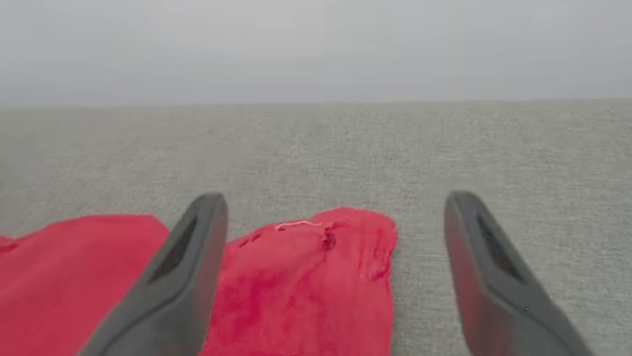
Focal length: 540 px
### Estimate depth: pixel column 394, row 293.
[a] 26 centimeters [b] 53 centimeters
[a]

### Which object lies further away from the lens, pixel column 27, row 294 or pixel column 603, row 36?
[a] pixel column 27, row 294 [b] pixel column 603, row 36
[b]

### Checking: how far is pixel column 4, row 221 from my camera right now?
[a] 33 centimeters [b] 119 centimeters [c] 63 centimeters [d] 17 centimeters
[a]

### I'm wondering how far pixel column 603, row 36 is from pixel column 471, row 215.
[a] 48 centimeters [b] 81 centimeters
[a]

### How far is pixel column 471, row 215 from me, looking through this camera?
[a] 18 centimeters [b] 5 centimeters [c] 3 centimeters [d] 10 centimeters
[d]

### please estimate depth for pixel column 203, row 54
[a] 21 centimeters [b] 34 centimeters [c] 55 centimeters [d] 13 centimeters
[c]

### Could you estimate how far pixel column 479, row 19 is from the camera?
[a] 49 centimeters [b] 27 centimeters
[a]

